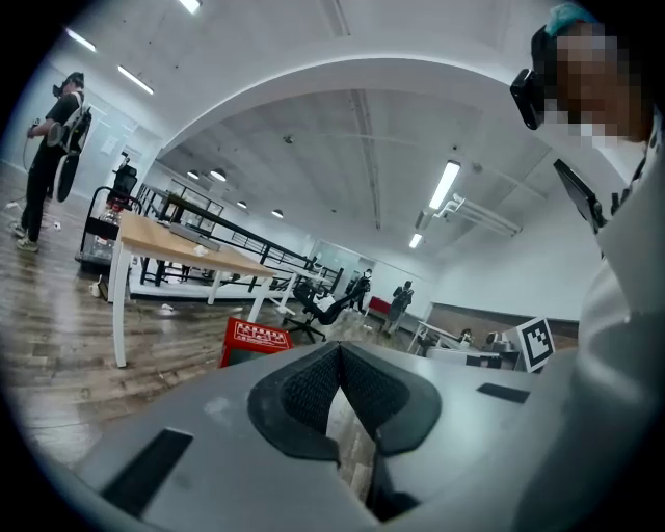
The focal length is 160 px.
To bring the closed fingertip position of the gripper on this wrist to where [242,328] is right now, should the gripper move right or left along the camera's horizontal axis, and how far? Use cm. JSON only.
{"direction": "left", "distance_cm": 48.0}

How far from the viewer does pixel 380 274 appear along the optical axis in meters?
5.89

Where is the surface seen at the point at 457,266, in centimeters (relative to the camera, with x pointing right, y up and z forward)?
(357.1, -7.6, 395.2)

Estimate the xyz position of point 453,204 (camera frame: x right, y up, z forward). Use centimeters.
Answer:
(192.6, 98.1, 213.9)

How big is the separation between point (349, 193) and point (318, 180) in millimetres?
1130

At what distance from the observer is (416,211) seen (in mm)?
4005

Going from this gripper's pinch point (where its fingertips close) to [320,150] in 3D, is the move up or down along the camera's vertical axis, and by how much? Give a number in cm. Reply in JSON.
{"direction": "up", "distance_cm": 286.4}

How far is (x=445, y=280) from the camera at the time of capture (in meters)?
4.61

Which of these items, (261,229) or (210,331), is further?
(261,229)

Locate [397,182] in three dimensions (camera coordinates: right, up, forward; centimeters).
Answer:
(143.7, 190.9, 330.5)

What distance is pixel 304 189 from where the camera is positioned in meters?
5.78

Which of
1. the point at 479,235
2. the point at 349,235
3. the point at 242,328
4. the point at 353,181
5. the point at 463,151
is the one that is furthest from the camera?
the point at 349,235

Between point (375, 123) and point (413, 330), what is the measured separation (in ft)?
19.85

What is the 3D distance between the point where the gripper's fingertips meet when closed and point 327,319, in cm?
182.7

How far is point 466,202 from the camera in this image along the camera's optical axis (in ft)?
6.22

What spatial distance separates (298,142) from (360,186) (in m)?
2.04

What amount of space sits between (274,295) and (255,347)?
7.904 ft

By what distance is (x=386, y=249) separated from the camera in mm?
5967

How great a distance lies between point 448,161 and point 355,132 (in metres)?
1.83

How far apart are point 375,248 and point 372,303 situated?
2.13 meters

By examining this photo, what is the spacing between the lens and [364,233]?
627.8 cm

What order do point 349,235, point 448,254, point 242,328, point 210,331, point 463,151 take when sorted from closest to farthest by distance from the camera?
point 242,328, point 210,331, point 463,151, point 448,254, point 349,235

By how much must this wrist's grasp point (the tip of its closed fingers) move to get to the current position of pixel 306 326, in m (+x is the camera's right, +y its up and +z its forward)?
(-0.398, -0.772, 1.853)

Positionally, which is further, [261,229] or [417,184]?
[261,229]

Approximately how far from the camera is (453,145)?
169.8cm

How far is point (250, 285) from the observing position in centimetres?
236.1

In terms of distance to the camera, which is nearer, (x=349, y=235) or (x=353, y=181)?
(x=353, y=181)
